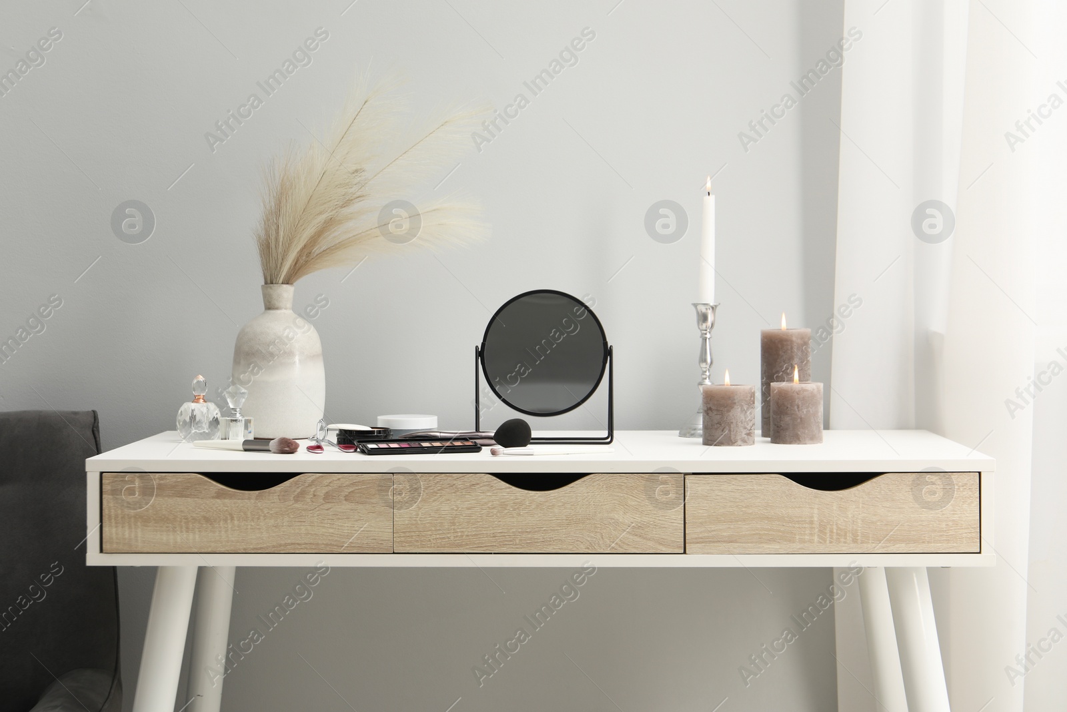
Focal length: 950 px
What's the biggest dimension of the makeup brush at (487,438)? Tell me briefly. -> close to 0.15 meters
What's the biggest dimension of the white textured vase at (281,368)? Tell me briefly. -> close to 0.20 meters
What's the biggest dimension of the white taper candle at (707,250)? Tell me briefly. -> close to 0.17 meters
What's the biggest dimension of the silver candlestick holder at (704,368)? Tell me briefly. -> close to 0.18 meters
How far should the jaws open to grab the white textured vase at (281,368)? Tell me briefly. -> Something like 0.12 meters.
Tell me if the mirror glass at (544,352) is wider than 0.3 meters. -> nope
How wide does the mirror stand at (561,439) measure? Tell me briefly. -> Best guess: 0.18 meters.
Compared to 0.04 meters, is the white taper candle at (707,250) wider? -> nope
